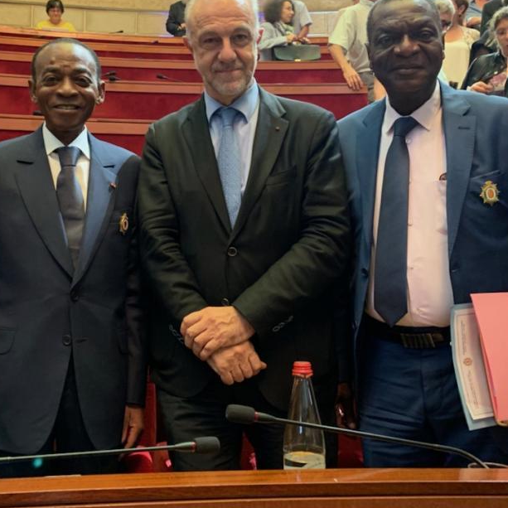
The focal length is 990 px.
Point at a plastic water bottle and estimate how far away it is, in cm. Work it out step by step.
Position in the image: (299, 435)
Opposite edges: (302, 361), (304, 469)
Span in the image = sqrt((304 - 302)^2 + (469 - 361)^2) = 108 px
Real span ≈ 21.5 cm
Depth = focal length * real span / span in the image = 990 * 21.5 / 108 = 197.1 cm
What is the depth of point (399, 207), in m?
2.128
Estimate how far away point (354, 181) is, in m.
2.247
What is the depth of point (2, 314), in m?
2.171
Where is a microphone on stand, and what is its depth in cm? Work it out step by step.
Position in the image: (268, 418)
Opposite edges: (224, 410), (500, 466)
Span in the image = sqrt((500 - 224)^2 + (466 - 410)^2) = 282 px
Real span ≈ 48.0 cm
Depth = focal length * real span / span in the image = 990 * 48.0 / 282 = 168.5 cm
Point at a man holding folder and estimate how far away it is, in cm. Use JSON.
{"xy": [454, 244], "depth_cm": 205.8}
